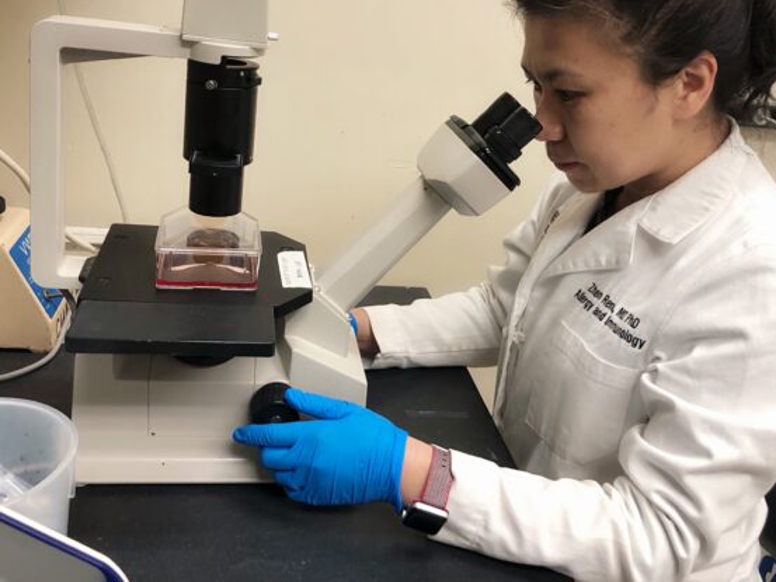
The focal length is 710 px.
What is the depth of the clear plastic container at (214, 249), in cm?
72.6
